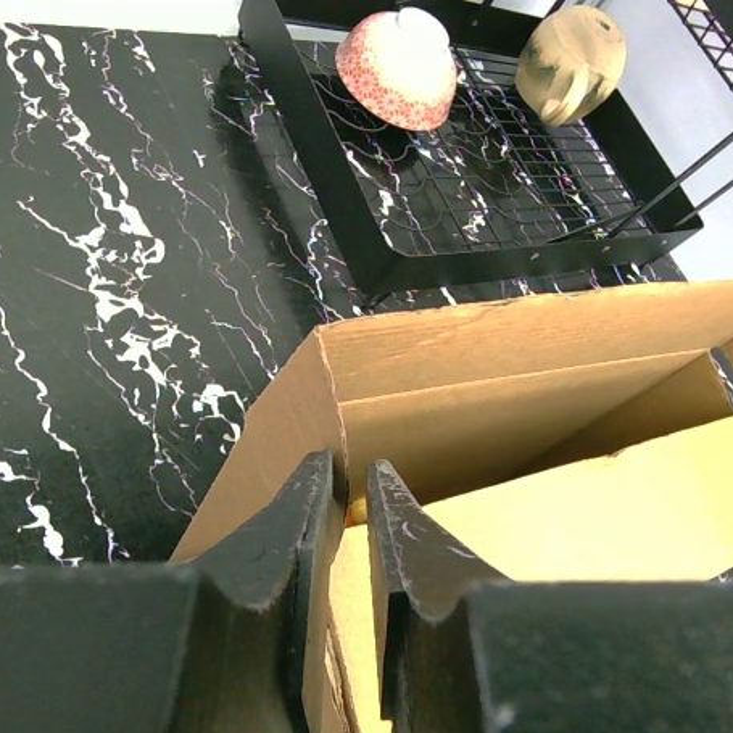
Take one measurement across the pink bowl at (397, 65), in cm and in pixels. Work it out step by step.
Physical size ≈ 9.6 cm
Edge pixels: (367, 107), (444, 29)
Size in pixels = sqrt((444 - 367)^2 + (107 - 29)^2) = 110 px
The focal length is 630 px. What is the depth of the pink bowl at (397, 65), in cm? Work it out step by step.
Depth = focal length * physical size / size in pixels = 630 * 9.6 / 110 = 55.0 cm
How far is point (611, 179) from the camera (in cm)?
72.7
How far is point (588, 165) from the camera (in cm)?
72.0
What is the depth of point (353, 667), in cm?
16.3
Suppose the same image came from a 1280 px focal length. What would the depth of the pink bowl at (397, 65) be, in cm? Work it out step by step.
Depth = focal length * physical size / size in pixels = 1280 * 9.6 / 110 = 111.7 cm
